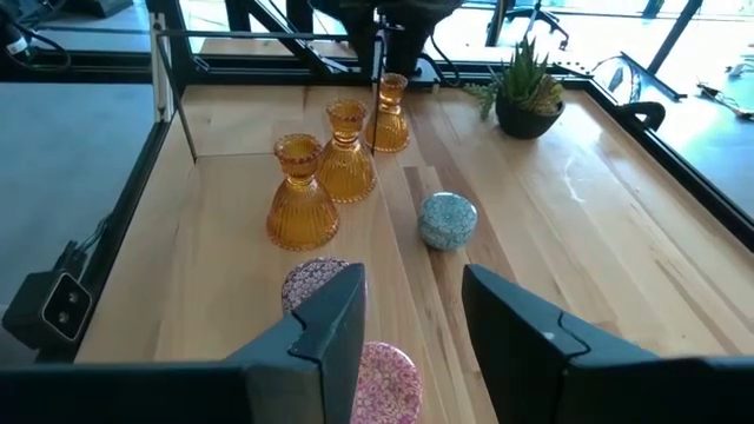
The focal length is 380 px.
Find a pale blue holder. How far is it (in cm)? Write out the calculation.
Position in the image: (449, 217)
Opposite edges: (440, 248), (454, 193)
Size in the image = √((454 − 440)² + (248 − 193)²) = 57 px
True size ≈ 6.4 cm
Distance from the camera = focal length × true size ÷ size in the image = 380 × 6.4 ÷ 57 = 42.7 cm
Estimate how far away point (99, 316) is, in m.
0.332
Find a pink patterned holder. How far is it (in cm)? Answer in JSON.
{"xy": [389, 388], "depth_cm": 23.2}
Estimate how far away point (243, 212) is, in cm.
37.4
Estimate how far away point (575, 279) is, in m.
0.414
